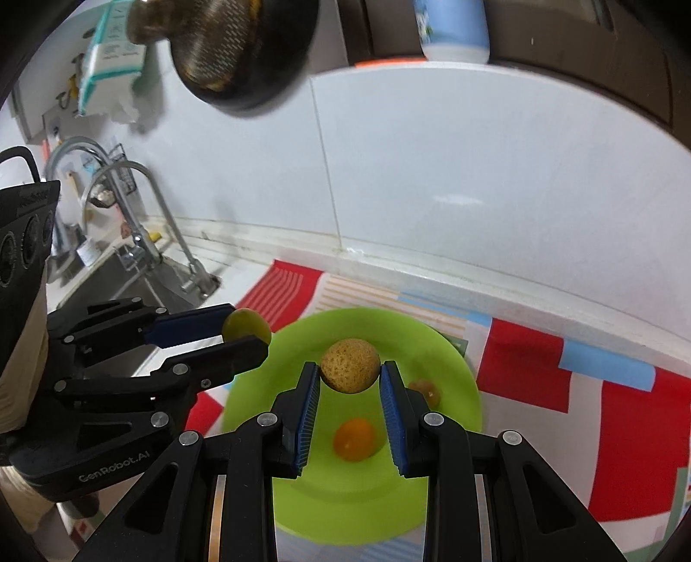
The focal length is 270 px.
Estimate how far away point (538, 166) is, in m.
0.145
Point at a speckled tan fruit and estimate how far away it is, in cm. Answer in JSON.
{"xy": [351, 363], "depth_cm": 11.2}
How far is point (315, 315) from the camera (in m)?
0.272
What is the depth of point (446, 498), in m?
0.044
